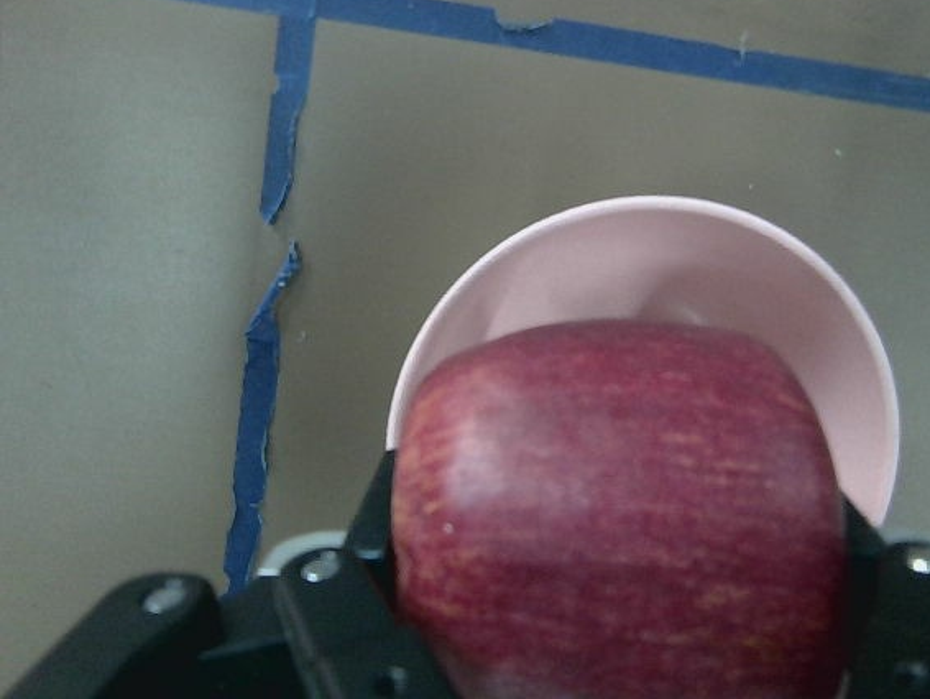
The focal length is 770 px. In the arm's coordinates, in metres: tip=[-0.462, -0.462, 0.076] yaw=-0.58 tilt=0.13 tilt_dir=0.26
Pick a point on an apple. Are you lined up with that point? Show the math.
Apple: pixel (618, 509)
Where the gripper would land: (594, 488)
Offset right in the image ≈ -0.002 m
Offset up in the image ≈ 0.012 m, after correcting for the viewing angle (in raw pixels, the point is below the landing spot)
Image right, in the arm's axes = (cos(yaw), sin(yaw)) = (cos(-0.58), sin(-0.58)) = (0.836, -0.548)
Image up, in the arm's axes = (-sin(yaw), cos(yaw)) = (0.548, 0.836)
Move = offset right × image right + offset up × image up = -0.002 × (0.836, -0.548) + 0.012 × (0.548, 0.836) = (0.005, 0.011) m
Target = tip + move = (-0.462, -0.462) + (0.005, 0.011) = (-0.457, -0.451) m
Distance to move = √(0.005² + 0.011²) = 0.012 m
Lined up (within 0.02 m)? 0.012 < 0.02, so yes
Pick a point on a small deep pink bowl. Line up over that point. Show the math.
Small deep pink bowl: pixel (651, 255)
Where the gripper would land: (594, 488)
Offset right in the image ≈ 0.024 m
Offset up in the image ≈ 0.046 m
Image right, in the arm's axes = (cos(yaw), sin(yaw)) = (cos(-0.58), sin(-0.58)) = (0.836, -0.548)
Image up, in the arm's axes = (-sin(yaw), cos(yaw)) = (0.548, 0.836)
Move = offset right × image right + offset up × image up = 0.024 × (0.836, -0.548) + 0.046 × (0.548, 0.836) = (0.045, 0.025) m
Target = tip + move = (-0.462, -0.462) + (0.045, 0.025) = (-0.417, -0.437) m
Distance to move = √(0.045² + 0.025²) = 0.051 m
Lined up before moving (within 0.02 m)? 0.051 ≥ 0.02, so no
